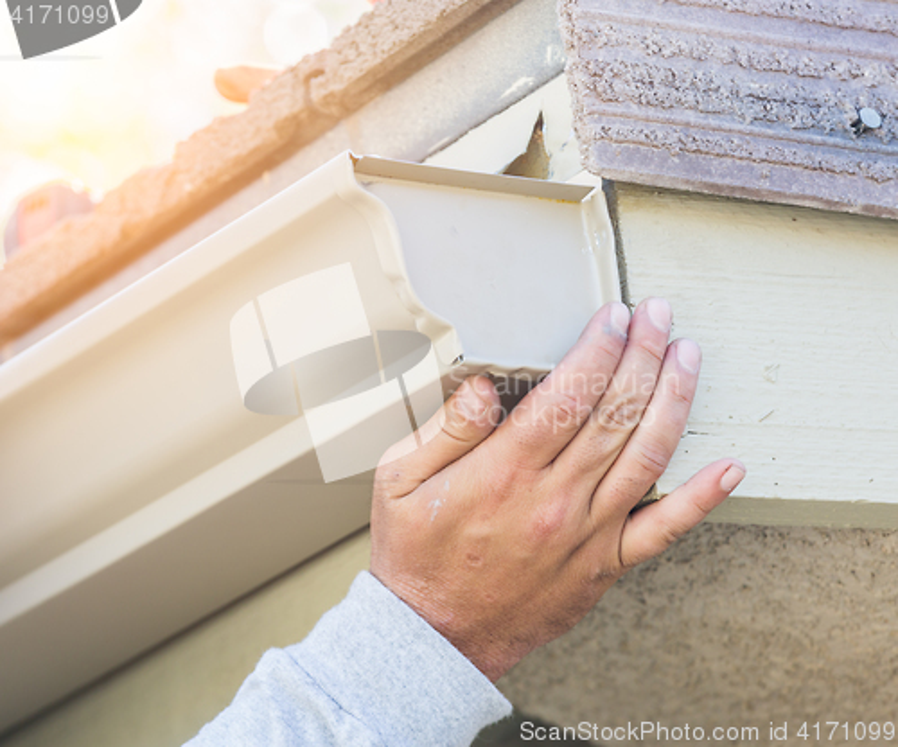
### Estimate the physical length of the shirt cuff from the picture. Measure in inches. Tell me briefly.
At its longest, the shirt cuff measures roughly 3.5 in.

